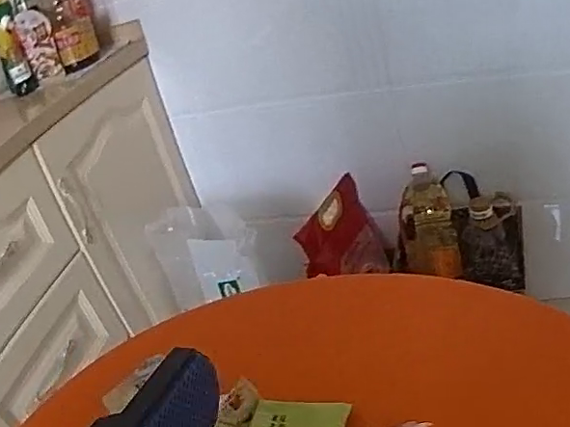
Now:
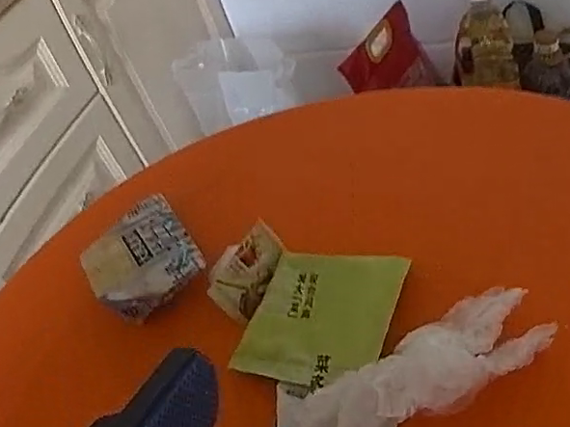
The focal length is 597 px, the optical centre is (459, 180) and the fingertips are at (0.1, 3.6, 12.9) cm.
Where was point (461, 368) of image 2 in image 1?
out of view
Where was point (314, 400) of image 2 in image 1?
out of view
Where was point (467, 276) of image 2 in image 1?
[392, 415]
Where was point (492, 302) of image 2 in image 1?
out of view
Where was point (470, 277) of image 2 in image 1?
[394, 415]
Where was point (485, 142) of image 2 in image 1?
[407, 319]
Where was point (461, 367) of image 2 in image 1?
out of view
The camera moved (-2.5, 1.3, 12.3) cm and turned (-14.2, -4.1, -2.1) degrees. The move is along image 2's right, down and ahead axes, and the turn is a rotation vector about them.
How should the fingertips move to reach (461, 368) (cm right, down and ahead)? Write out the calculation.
Match in image 1: out of view, so can't triangulate
Depth: about 23.6 cm
Right of the camera: about 0.1 cm
Down from the camera: about 7.7 cm
Offset = (right, down, depth) - fingertips = (0.1, 7.7, 23.6) - (0.1, 3.6, 12.9) = (0.0, 4.1, 10.7) cm
Would closing now pinch that exact spot? no
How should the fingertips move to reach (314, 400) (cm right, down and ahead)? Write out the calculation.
Match in image 1: out of view, so can't triangulate
Depth: about 23.1 cm
Right of the camera: about -6.0 cm
Down from the camera: about 9.2 cm
Offset = (right, down, depth) - fingertips = (-6.0, 9.2, 23.1) - (0.1, 3.6, 12.9) = (-6.1, 5.6, 10.2) cm
Would closing now pinch that exact spot? no
